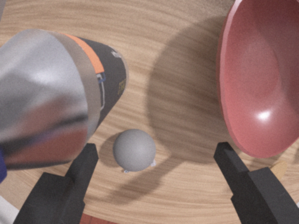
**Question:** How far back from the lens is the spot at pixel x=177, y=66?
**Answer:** 11.6 centimetres

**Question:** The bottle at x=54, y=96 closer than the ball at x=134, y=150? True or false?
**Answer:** true

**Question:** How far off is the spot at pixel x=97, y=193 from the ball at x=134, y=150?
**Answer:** 14.3 centimetres

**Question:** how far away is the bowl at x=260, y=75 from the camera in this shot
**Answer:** 11.1 centimetres

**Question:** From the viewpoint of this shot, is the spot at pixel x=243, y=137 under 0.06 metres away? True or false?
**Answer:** false

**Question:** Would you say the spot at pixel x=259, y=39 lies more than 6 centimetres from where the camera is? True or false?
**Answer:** true

